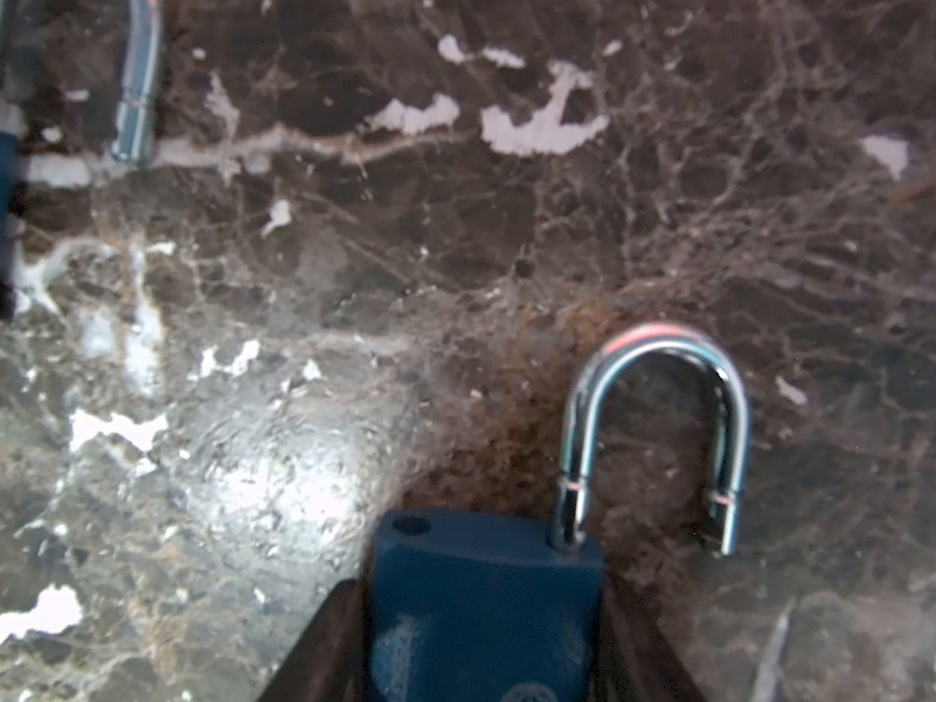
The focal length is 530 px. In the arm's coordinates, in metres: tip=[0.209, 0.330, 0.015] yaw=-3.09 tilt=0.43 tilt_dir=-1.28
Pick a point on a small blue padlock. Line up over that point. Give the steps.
Small blue padlock: at (483, 586)
Where the gripper would land: (469, 606)
Gap right in the picture ≈ 0.004 m
Gap up in the picture ≈ 0.010 m
Picture right, in the arm's axes = (cos(yaw), sin(yaw)) = (cos(-3.09), sin(-3.09)) = (-0.999, -0.052)
Picture up, in the arm's axes = (-sin(yaw), cos(yaw)) = (0.052, -0.999)
Move = gap right * picture right + gap up * picture up = 0.004 * (-0.999, -0.052) + 0.010 * (0.052, -0.999) = (-0.003, -0.010) m
Goal = tip + move = (0.209, 0.330) + (-0.003, -0.010) = (0.206, 0.320) m
Length of the move = sqrt((-0.003)^2 + (-0.010)^2) = 0.010 m
Lined up already (within 0.02 m)? 0.010 < 0.02, so yes
